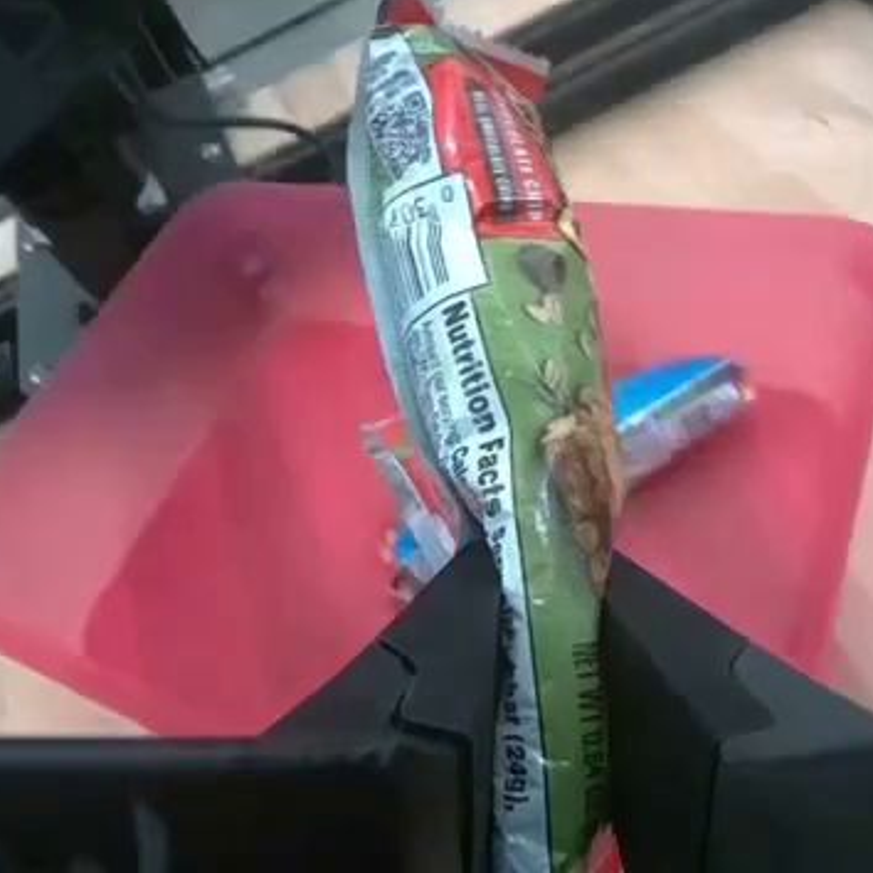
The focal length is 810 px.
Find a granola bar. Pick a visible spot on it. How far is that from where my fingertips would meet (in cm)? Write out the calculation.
Where the fingertips would meet: at (533, 569), depth ≈ 10.9 cm
Granola bar: at (491, 309), depth ≈ 9.5 cm
Forward = object depth − fingertip depth = 9.5 − 10.9 = -1.4 cm
Right of the fingertips ≈ -0.6 cm
Down from the fingertips ≈ -3.3 cm
Distance = √(forward² + right² + down²) = √((-1.4)² + (-0.6)² + (-3.3)²) = 3.6 cm
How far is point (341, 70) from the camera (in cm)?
48.2
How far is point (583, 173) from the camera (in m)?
0.367
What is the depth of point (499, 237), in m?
0.098
